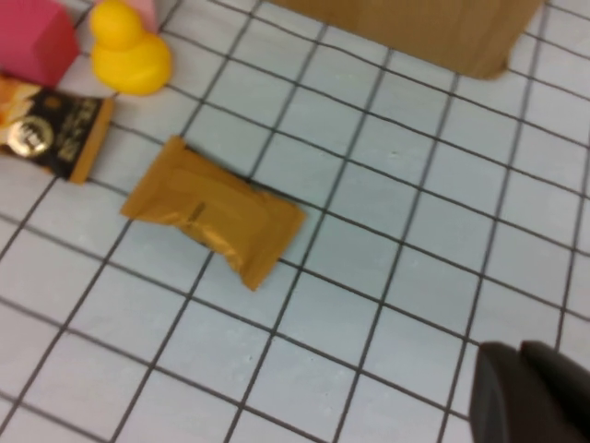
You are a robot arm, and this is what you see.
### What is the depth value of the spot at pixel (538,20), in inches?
Estimated at 16 inches.

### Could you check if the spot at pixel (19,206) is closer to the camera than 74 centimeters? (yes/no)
yes

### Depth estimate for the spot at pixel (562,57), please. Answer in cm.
About 41 centimeters from the camera.

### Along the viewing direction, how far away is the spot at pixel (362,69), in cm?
Its depth is about 38 centimeters.

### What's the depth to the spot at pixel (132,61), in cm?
About 33 centimeters from the camera.

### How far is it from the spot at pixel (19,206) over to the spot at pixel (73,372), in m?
~0.10 meters

